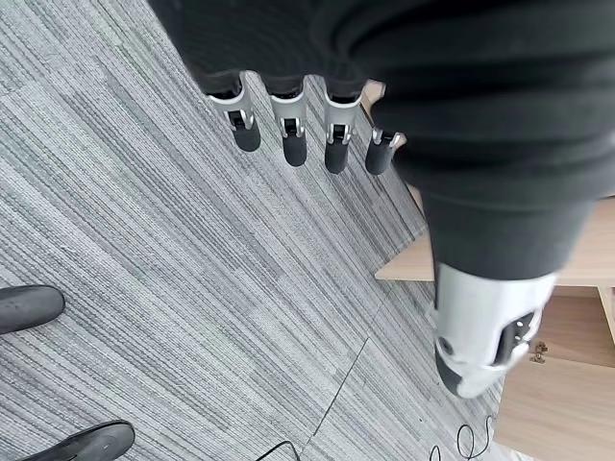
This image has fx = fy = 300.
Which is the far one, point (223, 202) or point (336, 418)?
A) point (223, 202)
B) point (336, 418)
B) point (336, 418)
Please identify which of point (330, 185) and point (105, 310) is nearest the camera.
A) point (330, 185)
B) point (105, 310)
B) point (105, 310)
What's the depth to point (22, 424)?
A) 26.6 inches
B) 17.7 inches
B) 17.7 inches
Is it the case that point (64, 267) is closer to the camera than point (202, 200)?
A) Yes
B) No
A) Yes
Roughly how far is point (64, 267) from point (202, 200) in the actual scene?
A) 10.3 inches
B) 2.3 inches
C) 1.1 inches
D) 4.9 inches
A) 10.3 inches
